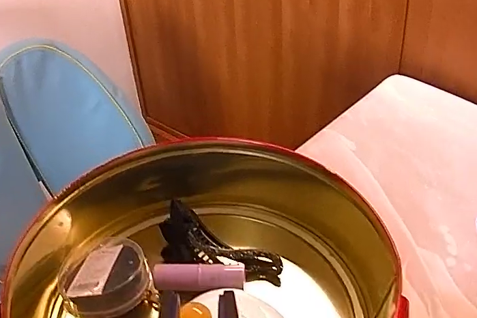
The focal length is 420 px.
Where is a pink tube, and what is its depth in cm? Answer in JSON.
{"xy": [168, 277], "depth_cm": 33.4}
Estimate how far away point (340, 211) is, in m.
0.325
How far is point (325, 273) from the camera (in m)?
0.345
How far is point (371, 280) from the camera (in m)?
0.302
